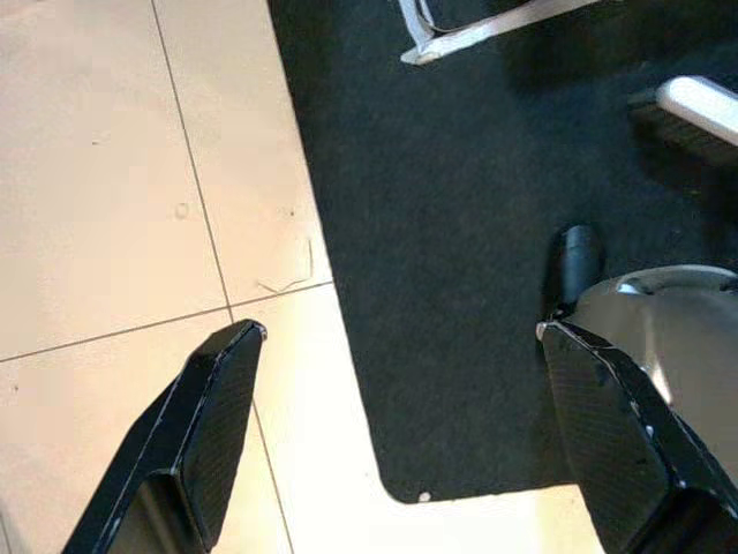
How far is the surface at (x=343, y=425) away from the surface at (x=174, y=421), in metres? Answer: 0.692 metres
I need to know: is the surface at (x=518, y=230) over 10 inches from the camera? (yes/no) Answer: Yes
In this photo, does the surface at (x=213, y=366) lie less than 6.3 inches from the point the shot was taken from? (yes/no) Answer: Yes
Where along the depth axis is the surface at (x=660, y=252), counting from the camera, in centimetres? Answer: 63.3 centimetres
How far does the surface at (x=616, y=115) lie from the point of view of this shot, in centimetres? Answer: 62.1 centimetres
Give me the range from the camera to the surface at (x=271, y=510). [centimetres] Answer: 76.0 centimetres
